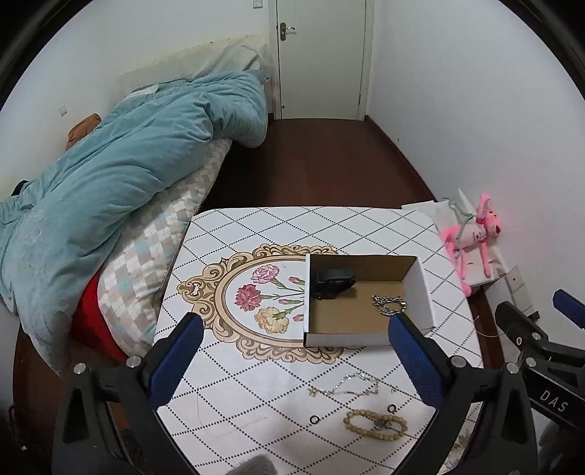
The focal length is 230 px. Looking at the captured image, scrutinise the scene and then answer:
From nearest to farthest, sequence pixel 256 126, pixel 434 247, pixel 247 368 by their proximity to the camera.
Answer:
pixel 247 368
pixel 434 247
pixel 256 126

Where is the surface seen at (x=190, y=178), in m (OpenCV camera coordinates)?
(-0.294, -0.197, 0.563)

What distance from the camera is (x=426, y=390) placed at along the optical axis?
0.062 metres

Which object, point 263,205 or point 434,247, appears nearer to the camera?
point 434,247

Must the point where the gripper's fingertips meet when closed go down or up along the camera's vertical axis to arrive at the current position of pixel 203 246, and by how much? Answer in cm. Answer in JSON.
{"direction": "up", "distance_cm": 4.0}

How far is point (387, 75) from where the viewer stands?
129.6 centimetres

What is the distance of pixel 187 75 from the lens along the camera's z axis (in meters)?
1.405

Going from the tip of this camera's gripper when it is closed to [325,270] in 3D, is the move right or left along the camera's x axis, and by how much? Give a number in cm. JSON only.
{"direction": "right", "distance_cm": 4.5}

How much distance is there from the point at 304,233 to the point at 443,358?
38.6cm

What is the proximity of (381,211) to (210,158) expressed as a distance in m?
0.558

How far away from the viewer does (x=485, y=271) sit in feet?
2.072

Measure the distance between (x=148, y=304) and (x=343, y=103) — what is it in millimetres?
2299

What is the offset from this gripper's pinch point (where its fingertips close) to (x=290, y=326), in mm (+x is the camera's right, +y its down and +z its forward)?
(-7, 82, 196)

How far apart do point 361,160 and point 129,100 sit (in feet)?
6.142

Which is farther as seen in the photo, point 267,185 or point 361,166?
point 361,166

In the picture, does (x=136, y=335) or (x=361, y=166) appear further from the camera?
(x=361, y=166)

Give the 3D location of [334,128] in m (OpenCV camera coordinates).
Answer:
(0.373, -1.125, 1.854)

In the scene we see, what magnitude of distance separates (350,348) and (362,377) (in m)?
0.049

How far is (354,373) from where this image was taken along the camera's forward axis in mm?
277

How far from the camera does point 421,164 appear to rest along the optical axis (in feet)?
3.927

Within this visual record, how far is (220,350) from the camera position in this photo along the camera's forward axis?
0.984 ft

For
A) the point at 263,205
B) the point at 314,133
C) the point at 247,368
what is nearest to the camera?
the point at 247,368

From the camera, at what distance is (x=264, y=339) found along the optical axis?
0.314m

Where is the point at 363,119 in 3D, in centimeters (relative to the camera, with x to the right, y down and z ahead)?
(71.8, -135.5, 199.7)

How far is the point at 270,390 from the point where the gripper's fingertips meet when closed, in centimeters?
21.3

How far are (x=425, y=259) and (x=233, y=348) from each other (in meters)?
0.388

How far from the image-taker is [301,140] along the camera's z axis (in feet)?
5.456
